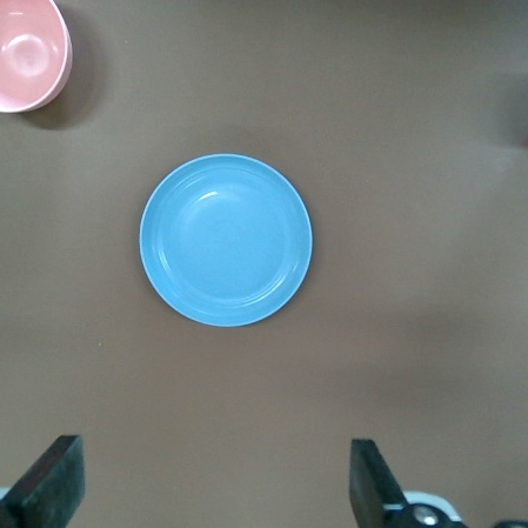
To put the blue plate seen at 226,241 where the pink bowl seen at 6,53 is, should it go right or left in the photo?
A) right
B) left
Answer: B
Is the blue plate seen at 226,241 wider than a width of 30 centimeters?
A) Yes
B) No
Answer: B
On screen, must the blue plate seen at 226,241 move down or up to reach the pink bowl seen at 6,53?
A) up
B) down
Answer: A
